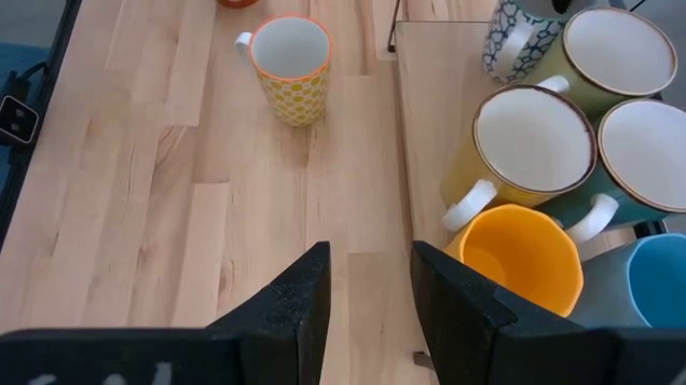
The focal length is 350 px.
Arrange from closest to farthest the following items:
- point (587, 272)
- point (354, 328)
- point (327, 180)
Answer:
1. point (587, 272)
2. point (354, 328)
3. point (327, 180)

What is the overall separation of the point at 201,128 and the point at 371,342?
0.325 m

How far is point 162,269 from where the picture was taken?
37.8 cm

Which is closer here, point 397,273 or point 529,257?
point 529,257

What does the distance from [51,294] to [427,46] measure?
1.686 feet

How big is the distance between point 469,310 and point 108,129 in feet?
1.627

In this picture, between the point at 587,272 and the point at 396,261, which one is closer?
the point at 587,272

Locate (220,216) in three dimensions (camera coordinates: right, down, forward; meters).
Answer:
(-0.141, 0.027, 0.401)

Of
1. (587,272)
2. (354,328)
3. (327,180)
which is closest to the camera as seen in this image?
(587,272)

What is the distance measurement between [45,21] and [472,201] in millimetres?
640

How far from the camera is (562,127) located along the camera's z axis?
0.899 feet

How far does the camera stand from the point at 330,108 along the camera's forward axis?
45.8 cm

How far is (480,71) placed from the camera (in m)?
0.432

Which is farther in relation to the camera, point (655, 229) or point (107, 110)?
point (107, 110)

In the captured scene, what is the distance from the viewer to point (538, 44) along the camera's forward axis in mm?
348

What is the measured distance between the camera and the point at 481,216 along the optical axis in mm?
263

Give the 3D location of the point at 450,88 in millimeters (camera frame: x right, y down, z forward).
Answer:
(129, -124, 421)

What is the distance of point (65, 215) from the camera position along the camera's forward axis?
0.394 m

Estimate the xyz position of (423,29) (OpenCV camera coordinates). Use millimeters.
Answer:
(104, -210, 451)

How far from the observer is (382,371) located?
352 millimetres

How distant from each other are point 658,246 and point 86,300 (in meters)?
0.533

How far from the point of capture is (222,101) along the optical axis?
45.5 cm

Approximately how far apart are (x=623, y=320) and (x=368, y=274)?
0.221 meters
